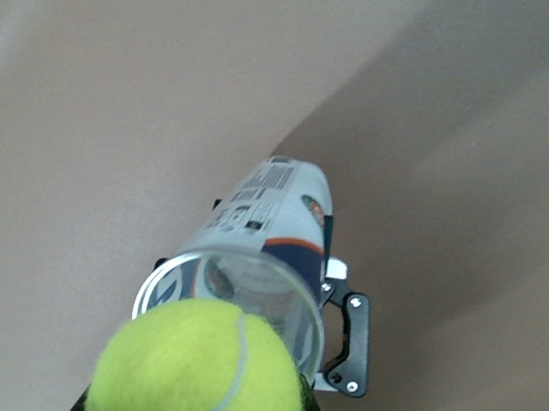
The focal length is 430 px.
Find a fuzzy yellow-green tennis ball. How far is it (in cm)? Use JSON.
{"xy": [192, 408], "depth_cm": 10.7}
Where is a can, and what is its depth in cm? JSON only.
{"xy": [254, 257], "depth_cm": 15.6}
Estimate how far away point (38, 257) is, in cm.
44.0
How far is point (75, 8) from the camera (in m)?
0.337
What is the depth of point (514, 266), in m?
0.342
